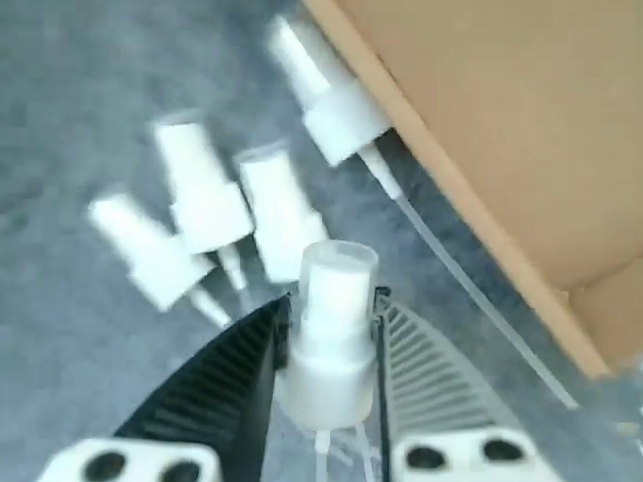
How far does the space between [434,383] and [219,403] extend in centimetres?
4.3

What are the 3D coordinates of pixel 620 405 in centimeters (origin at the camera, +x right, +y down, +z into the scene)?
(10.3, 5.7, 16.0)

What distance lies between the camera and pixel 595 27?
4.80 inches

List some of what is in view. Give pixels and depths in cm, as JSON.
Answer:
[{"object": "brown cardboard box", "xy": [507, 130], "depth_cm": 13.4}]

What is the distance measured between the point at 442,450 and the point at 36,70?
16.3 centimetres

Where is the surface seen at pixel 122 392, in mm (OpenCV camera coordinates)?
(-82, 63, 193)

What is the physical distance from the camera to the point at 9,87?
0.154 metres

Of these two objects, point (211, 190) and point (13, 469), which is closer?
point (211, 190)

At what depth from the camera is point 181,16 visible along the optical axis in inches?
5.45

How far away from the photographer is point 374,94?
0.099 meters

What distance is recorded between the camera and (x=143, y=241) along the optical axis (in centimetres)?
14.9

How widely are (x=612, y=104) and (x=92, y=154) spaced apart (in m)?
0.161

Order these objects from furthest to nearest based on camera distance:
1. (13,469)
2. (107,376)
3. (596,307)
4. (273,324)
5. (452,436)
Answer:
(13,469)
(107,376)
(596,307)
(273,324)
(452,436)

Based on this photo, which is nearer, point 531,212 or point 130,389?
point 531,212

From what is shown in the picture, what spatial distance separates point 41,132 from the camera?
159 mm

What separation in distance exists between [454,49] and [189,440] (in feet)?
0.382

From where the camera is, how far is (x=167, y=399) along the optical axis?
92 millimetres

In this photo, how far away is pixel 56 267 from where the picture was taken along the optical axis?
177mm
